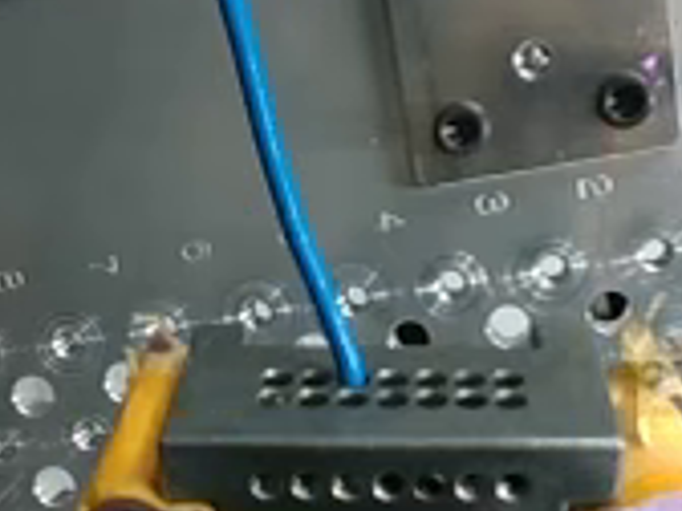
### depth of the connector near column 383, row 383
Answer in inches.
5 inches

### depth of point column 541, row 204
Answer in inches.
9 inches

### depth of point column 6, row 139
Answer in inches.
10 inches

